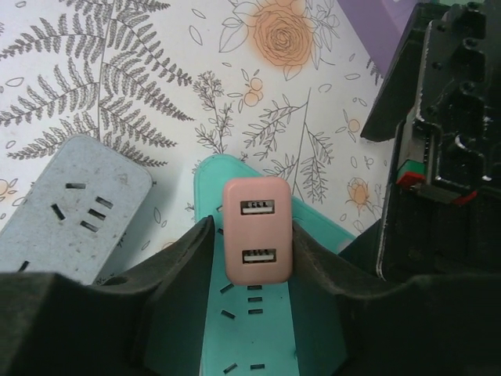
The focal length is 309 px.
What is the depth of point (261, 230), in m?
0.11
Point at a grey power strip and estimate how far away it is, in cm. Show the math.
Position in the image: (74, 212)
Edges: (29, 193), (115, 246)
Span in pixels = sqrt((115 - 29)^2 + (246 - 193)^2) = 101 px
Real span: about 4.3 cm
Depth = focal length * real span / span in pixels = 309 * 4.3 / 101 = 13.2 cm
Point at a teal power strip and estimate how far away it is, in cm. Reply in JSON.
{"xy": [254, 345], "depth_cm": 15.7}
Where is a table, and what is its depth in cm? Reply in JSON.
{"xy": [157, 94], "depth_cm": 17.8}
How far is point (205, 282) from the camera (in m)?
0.12
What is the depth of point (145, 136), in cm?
17.6
